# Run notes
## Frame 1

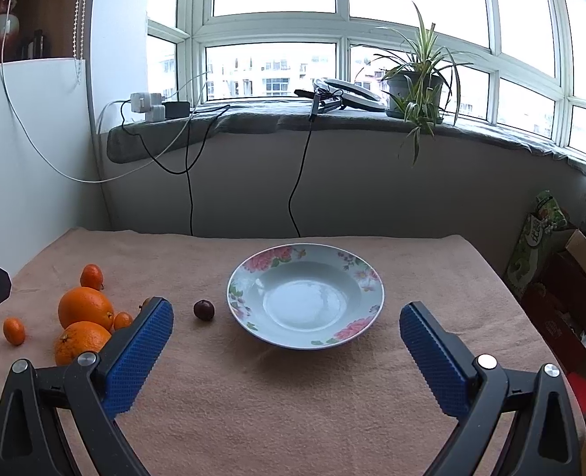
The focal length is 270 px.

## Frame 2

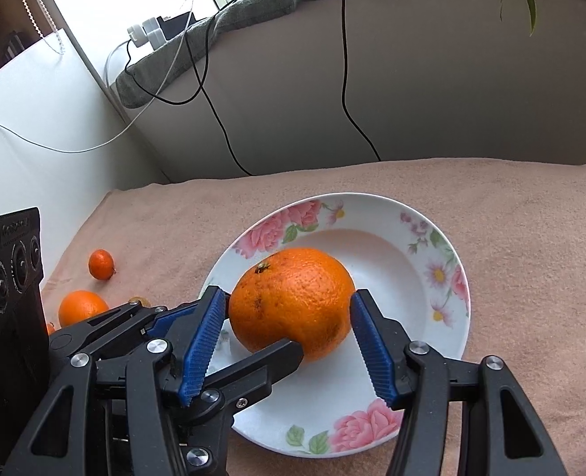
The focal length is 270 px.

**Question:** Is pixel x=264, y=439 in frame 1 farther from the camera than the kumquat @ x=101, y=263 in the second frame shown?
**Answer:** No.

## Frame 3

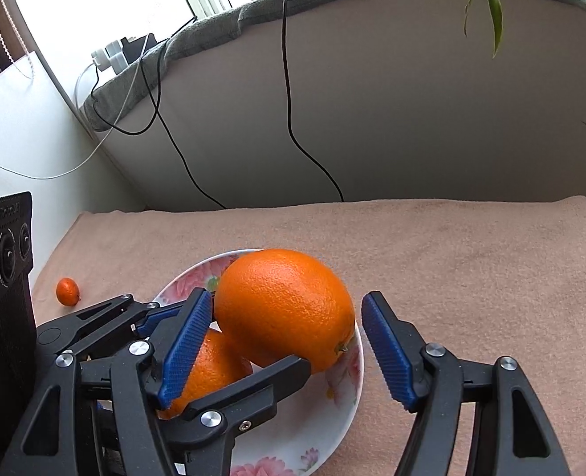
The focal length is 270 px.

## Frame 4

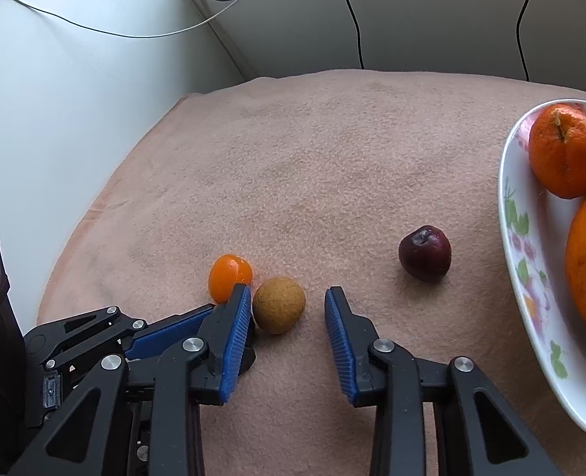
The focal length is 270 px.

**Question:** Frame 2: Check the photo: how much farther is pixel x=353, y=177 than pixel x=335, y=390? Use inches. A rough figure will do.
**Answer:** 5in.

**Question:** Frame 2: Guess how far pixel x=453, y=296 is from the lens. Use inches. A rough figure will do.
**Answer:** 5in.

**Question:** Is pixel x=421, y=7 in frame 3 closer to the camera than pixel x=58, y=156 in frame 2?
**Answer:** Yes.

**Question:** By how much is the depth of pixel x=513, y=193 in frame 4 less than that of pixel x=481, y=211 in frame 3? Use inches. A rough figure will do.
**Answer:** 4in.

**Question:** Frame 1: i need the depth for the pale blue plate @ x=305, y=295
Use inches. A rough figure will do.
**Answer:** 13in.

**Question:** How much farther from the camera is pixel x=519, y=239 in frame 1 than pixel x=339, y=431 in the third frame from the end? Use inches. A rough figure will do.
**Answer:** 20in.

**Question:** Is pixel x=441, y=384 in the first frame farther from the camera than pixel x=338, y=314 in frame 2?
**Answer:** No.

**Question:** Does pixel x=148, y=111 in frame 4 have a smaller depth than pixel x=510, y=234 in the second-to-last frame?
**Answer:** No.

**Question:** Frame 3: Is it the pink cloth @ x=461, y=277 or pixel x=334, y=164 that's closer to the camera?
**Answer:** The pink cloth @ x=461, y=277.

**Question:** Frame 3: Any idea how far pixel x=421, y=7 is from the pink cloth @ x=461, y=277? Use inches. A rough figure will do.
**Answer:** 10in.

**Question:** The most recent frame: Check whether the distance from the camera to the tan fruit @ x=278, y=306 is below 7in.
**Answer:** Yes.

